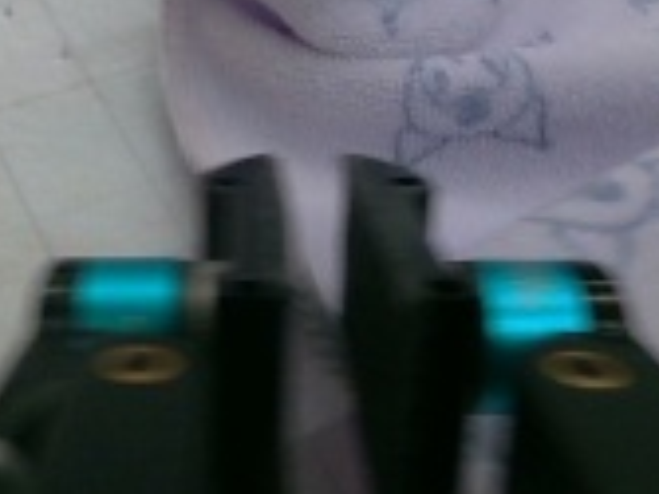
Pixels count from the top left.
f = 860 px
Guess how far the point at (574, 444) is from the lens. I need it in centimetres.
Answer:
6.4
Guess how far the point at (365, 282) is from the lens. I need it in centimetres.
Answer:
9.0
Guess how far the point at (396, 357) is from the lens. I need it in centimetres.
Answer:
8.2
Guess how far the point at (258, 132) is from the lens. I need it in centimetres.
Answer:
13.3
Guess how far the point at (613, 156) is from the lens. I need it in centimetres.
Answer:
15.8
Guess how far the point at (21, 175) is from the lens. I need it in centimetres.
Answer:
13.1
